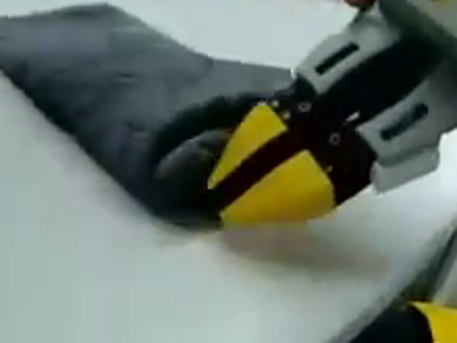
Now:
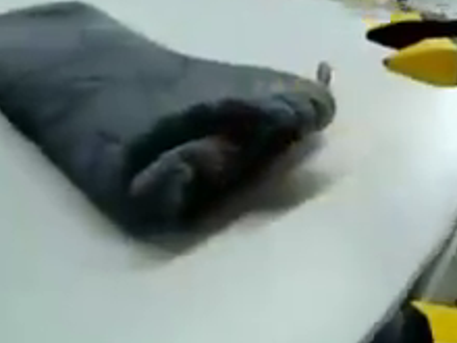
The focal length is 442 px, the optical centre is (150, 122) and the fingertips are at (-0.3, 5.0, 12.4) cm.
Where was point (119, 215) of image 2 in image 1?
[145, 197]
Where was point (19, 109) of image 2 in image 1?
[53, 102]
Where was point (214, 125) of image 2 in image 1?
[232, 116]
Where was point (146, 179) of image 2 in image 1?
[170, 163]
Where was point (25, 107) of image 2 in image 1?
[59, 100]
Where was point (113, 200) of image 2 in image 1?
[140, 184]
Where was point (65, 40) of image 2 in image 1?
[94, 41]
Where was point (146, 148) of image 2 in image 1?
[170, 136]
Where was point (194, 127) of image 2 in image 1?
[213, 117]
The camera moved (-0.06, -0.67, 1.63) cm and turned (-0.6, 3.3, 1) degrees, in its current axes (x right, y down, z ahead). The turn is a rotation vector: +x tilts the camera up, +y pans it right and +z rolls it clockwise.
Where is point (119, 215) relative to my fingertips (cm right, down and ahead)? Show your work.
Match in image 1: (145, 197)
Lens distortion: small
With the camera's turn undone = (145, 197) rotated by (0.6, -3.3, -1) degrees = (121, 193)
Disparity in y = 193 - 215 = -22 px
Pixels from centre = 193 - 122 = 71 px
Depth = (focal length * move down - pixels from centre * move ahead) / disparity = (442 * (-0.67) - 71 * 1.63) / (-22) = (-296.14 - 115.73) / (-22) = -411.87 / (-22) = 18.7 cm
Right of the camera = (x - centre x) * depth / focal length = (119 - 150) * 18.7 / 442 = -1.3 cm
Down from the camera = (y - centre y) * depth / focal length = (215 - 122) * 18.7 / 442 = 3.9 cm
Offset = (right, down, depth) - fingertips = (-1.3, 3.9, 18.7) - (-0.3, 5.0, 12.4) = (-1.0, -1.1, 6.3) cm
Between the fingers? no
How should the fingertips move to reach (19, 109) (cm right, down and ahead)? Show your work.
Match in image 1: (53, 102)
Lens distortion: small
With the camera's turn undone = (53, 102) rotated by (0.6, -3.3, -1) degrees = (26, 99)
Disparity in y = 99 - 109 = -10 px
Pixels from centre = 99 - 122 = -23 px
Depth = (focal length * move down - pixels from centre * move ahead) / disparity = (442 * (-0.67) - (-23) * 1.63) / (-10) = (-296.14 - (-37.49)) / (-10) = -258.65 / (-10) = 25.9 cm
Right of the camera ≈ -7.9 cm
Down from the camera ≈ -0.8 cm
Offset = (right, down, depth) - fingertips = (-7.9, -0.8, 25.9) - (-0.3, 5.0, 12.4) = (-7.6, -5.8, 13.5) cm
Between the fingers? no
